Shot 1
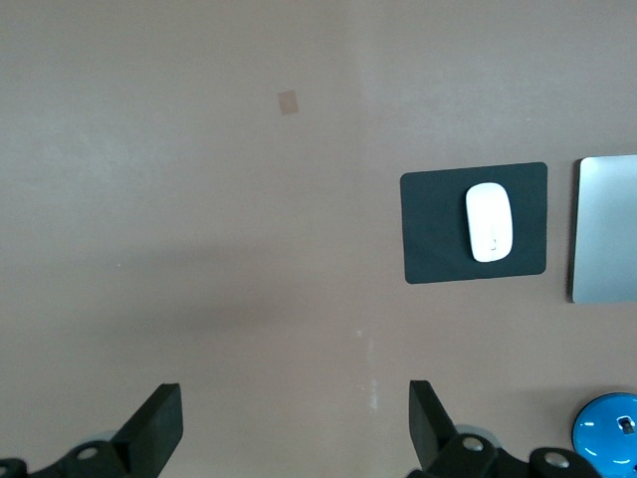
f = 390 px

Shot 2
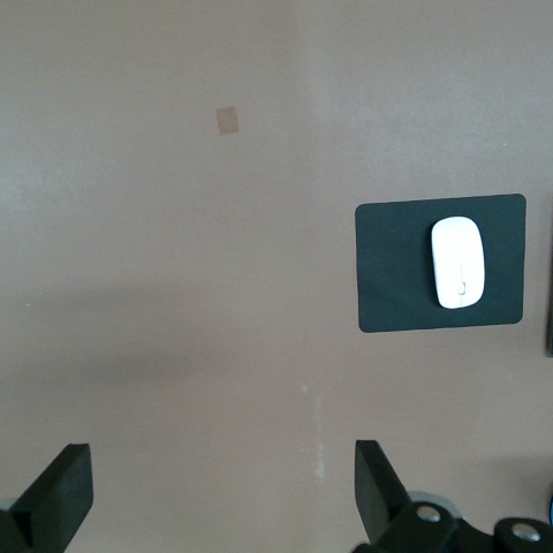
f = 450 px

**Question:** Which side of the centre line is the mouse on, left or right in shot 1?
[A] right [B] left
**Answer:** [A] right

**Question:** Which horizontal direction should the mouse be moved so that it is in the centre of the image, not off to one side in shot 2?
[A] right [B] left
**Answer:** [B] left

